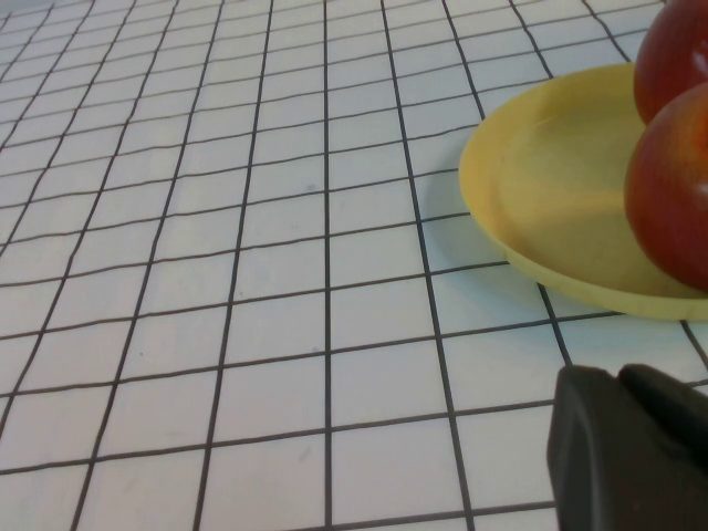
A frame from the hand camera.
Looking at pixel (142, 84) and pixel (122, 164), what sits nearer the lens is pixel (122, 164).
Pixel (358, 461) appears at a camera distance of 255 mm.
Judging by eye, pixel (139, 510) is 261 mm from the camera.
The estimated distance from pixel (358, 461) to pixel (180, 415) is 85 mm.
In this image, the depth of pixel (180, 415) is roughly 290 mm.
Pixel (135, 158) has a depth from the camera of 459 mm.
